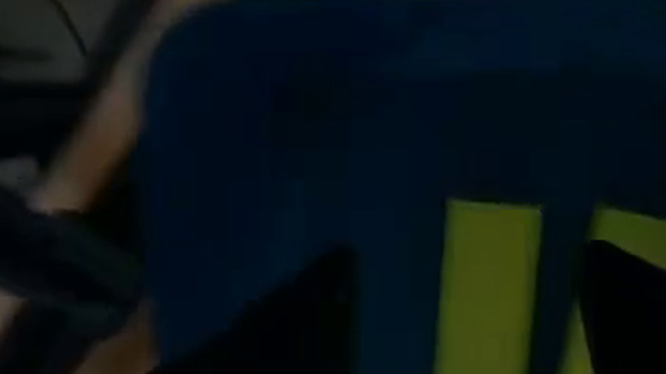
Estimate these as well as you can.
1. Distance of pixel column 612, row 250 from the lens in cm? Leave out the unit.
9.4
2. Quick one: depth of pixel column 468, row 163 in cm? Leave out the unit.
16.3
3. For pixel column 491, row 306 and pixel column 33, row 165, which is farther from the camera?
pixel column 33, row 165
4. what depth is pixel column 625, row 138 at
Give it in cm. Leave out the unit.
15.1
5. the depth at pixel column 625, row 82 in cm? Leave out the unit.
14.9
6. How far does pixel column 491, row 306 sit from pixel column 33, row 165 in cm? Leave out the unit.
14.5
